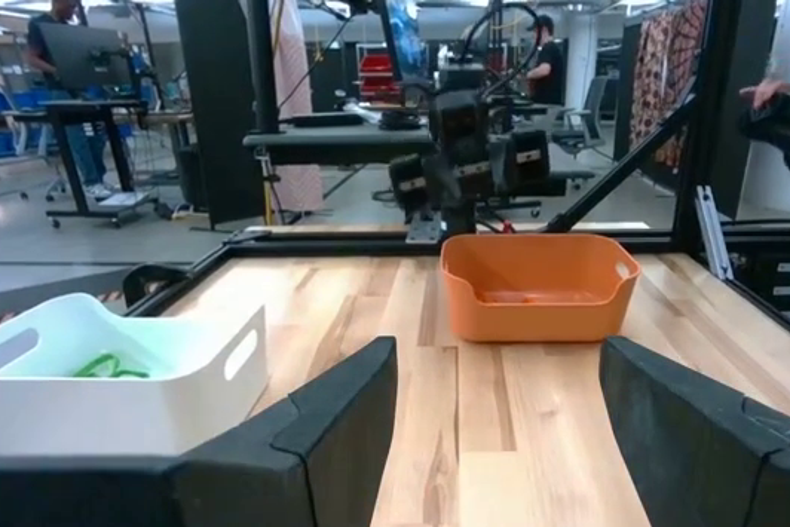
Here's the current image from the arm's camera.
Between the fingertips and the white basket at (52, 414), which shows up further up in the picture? the fingertips
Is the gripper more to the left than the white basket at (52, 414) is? no
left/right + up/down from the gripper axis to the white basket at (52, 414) left by 28 centimeters; down by 14 centimeters
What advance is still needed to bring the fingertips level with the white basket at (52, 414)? approximately 17 centimeters
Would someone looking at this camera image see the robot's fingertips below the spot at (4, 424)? no
